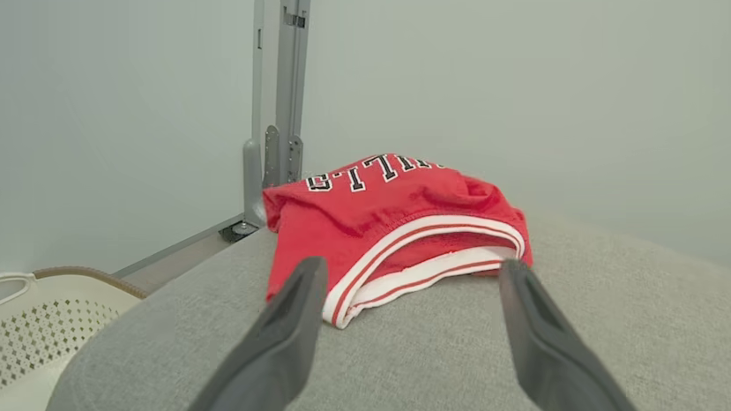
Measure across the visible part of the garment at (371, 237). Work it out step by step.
Real span ≈ 19.9 cm
Edge pixels: (271, 269), (503, 196)
Apparent span = √((503 - 271)² + (269 - 196)²) = 243 px
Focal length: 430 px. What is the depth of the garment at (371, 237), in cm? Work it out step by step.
Distance = focal length · real span / apparent span = 430 · 19.9 / 243 = 35.2 cm
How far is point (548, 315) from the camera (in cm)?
8.7
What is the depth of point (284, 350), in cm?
8.0
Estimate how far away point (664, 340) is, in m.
0.327
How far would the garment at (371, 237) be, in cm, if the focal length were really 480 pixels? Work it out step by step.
Distance = focal length · real span / apparent span = 480 · 19.9 / 243 = 39.3 cm
